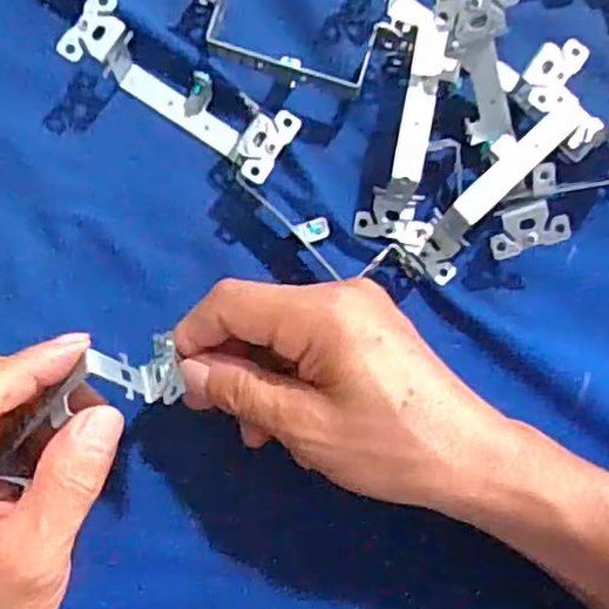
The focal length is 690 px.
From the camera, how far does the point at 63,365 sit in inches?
9.92

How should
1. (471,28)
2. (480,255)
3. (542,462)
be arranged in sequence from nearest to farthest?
(542,462)
(471,28)
(480,255)

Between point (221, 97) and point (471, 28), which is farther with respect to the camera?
point (221, 97)

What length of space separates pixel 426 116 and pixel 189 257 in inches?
4.83

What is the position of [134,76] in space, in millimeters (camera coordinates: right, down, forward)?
(-80, -104, 346)

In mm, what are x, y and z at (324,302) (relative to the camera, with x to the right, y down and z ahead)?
(7, 0, 248)

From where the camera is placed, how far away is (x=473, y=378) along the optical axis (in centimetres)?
32.7

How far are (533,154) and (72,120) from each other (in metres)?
0.21

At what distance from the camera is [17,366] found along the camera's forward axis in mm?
243

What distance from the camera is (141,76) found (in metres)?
0.35

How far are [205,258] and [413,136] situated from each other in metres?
0.11

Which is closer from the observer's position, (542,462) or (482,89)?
(542,462)

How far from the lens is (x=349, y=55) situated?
34.4 centimetres

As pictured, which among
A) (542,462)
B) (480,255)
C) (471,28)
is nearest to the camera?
(542,462)

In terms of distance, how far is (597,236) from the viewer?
13.09 inches

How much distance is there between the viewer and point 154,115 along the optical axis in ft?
1.13

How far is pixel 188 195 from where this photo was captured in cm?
33.9

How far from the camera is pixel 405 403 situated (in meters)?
0.24

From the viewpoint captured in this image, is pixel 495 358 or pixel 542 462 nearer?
pixel 542 462

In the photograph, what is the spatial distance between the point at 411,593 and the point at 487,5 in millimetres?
262

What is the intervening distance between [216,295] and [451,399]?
96 mm

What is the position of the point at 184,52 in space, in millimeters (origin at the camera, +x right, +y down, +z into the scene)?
(-56, -114, 345)

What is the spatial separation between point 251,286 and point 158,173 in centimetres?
10.6
